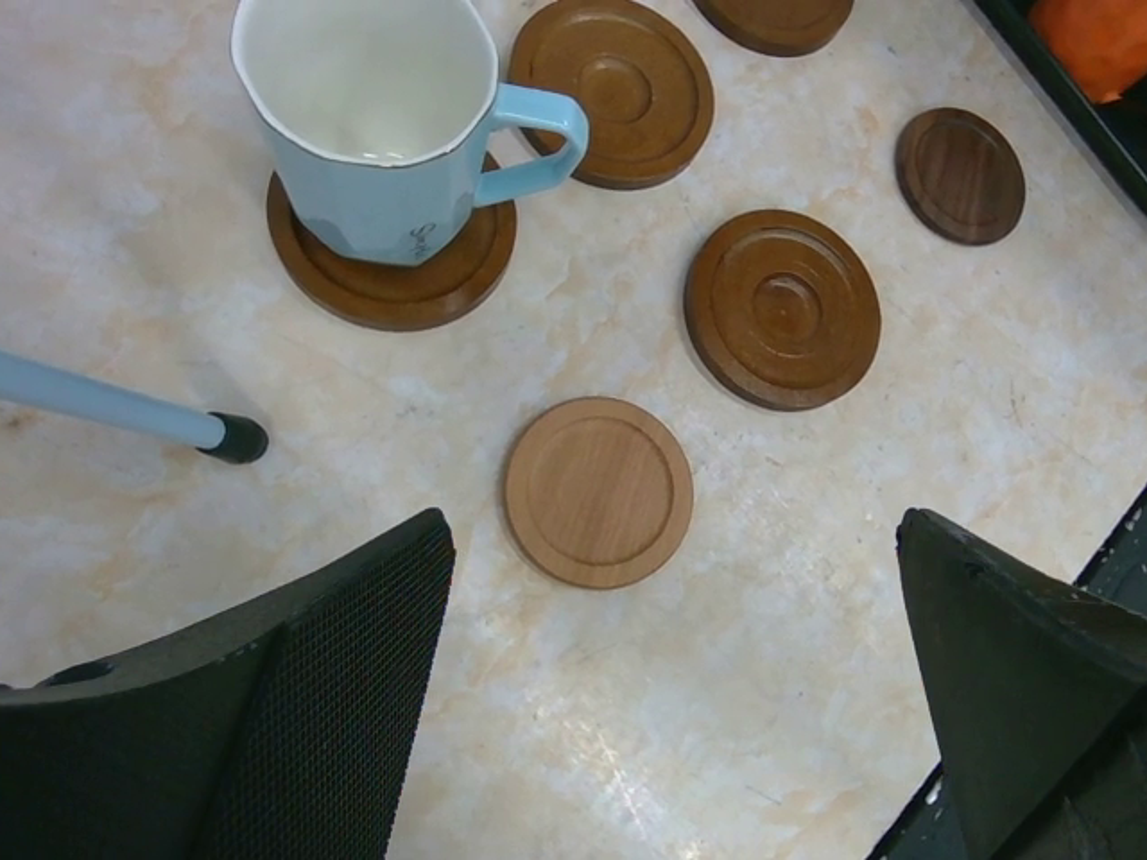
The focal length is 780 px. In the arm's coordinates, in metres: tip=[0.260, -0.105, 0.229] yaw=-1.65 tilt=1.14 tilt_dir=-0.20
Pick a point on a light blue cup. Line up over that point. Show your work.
Light blue cup: pixel (368, 72)
Going straight down, the gripper lands at: (554, 591)
Gap right in the picture: about -0.091 m
Gap up in the picture: about 0.197 m
Picture right, in the arm's axes = (cos(yaw), sin(yaw)) = (cos(-1.65), sin(-1.65)) = (-0.079, -0.997)
Picture up, in the arm's axes = (-sin(yaw), cos(yaw)) = (0.997, -0.079)
Move = gap right * picture right + gap up * picture up = -0.091 * (-0.079, -0.997) + 0.197 * (0.997, -0.079) = (0.204, 0.075) m
Goal = tip + move = (0.260, -0.105) + (0.204, 0.075) = (0.464, -0.030) m
Distance to move = sqrt(0.204^2 + 0.075^2) = 0.217 m
Already lined up (within 0.02 m)? 0.217 >= 0.02, so no
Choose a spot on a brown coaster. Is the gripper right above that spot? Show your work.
Brown coaster: pixel (780, 303)
Going straight down, the gripper lands at: (554, 591)
Gap right in the picture: about 0.112 m
Gap up in the picture: about 0.151 m
Picture right, in the arm's axes = (cos(yaw), sin(yaw)) = (cos(-1.65), sin(-1.65)) = (-0.079, -0.997)
Picture up, in the arm's axes = (-sin(yaw), cos(yaw)) = (0.997, -0.079)
Move = gap right * picture right + gap up * picture up = 0.112 * (-0.079, -0.997) + 0.151 * (0.997, -0.079) = (0.142, -0.124) m
Goal = tip + move = (0.260, -0.105) + (0.142, -0.124) = (0.402, -0.229) m
Distance to move = sqrt(0.142^2 + (-0.124)^2) = 0.189 m
Lined up (within 0.02 m)? 0.189 >= 0.02, so no
